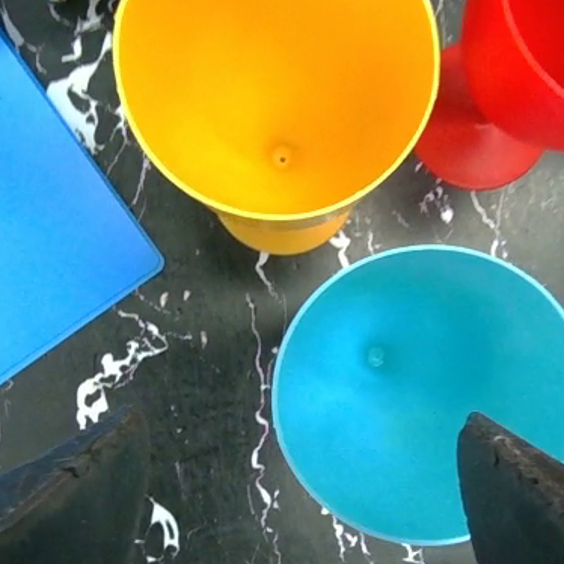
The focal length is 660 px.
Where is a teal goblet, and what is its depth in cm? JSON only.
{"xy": [421, 385], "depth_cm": 26.6}
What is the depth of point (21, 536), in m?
0.084
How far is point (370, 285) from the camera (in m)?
0.212
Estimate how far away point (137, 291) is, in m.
0.333
